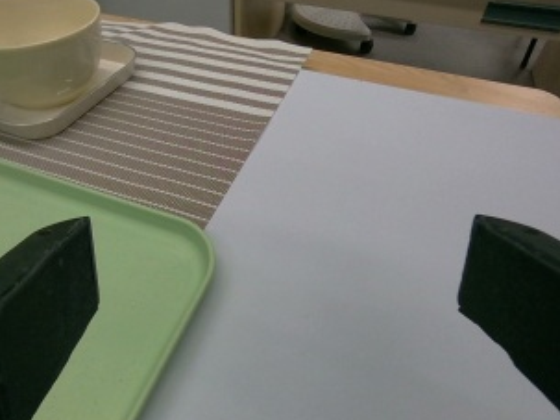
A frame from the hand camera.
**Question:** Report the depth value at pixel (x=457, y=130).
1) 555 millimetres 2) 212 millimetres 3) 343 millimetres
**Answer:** 3

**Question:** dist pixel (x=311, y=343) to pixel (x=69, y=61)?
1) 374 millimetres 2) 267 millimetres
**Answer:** 2

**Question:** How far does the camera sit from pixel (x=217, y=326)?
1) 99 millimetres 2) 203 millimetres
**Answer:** 2

